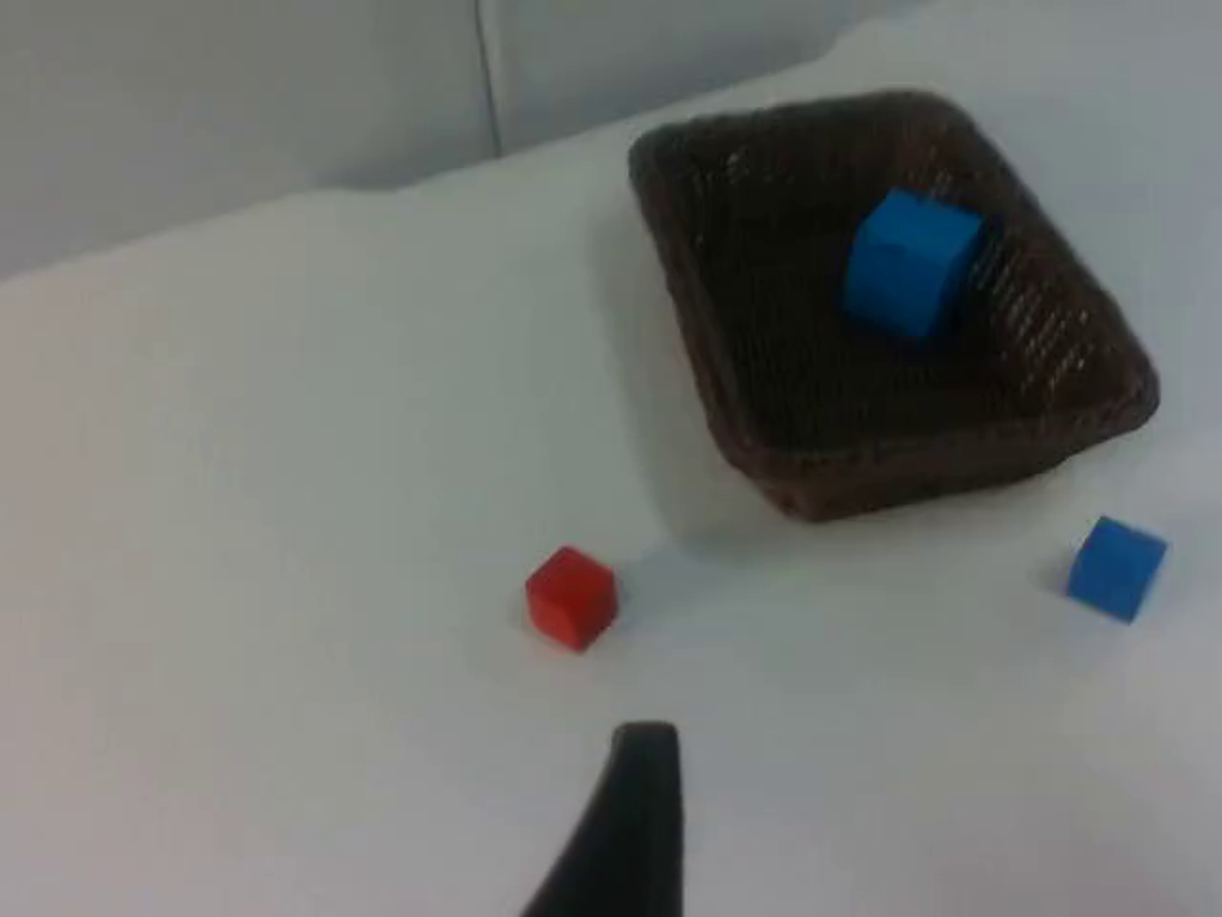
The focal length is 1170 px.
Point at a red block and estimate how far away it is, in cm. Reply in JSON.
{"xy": [569, 591], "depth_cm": 48.6}
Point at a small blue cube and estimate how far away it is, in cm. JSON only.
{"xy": [913, 247], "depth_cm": 57.9}
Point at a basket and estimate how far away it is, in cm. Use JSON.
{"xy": [850, 421], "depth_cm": 57.6}
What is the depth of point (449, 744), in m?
0.472
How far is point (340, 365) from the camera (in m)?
0.639
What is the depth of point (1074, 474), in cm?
56.3
